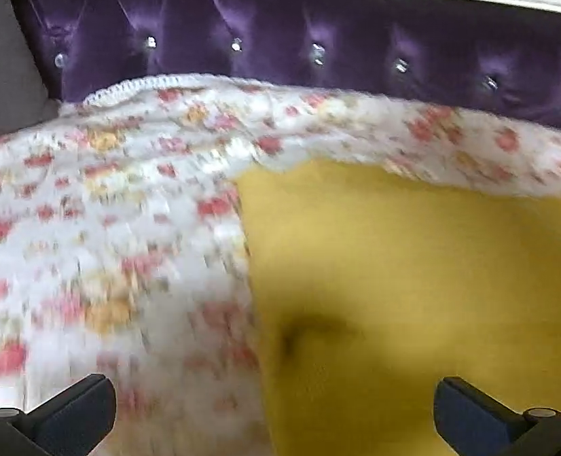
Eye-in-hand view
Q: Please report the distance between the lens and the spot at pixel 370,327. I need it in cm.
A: 23.4
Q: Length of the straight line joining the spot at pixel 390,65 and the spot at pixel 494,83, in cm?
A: 11.4
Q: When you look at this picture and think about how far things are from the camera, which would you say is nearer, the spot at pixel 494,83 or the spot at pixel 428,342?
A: spot at pixel 428,342
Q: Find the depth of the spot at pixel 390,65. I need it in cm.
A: 51.9
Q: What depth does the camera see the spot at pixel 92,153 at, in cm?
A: 39.0
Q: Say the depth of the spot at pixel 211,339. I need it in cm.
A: 23.8
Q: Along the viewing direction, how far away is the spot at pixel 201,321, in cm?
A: 24.8
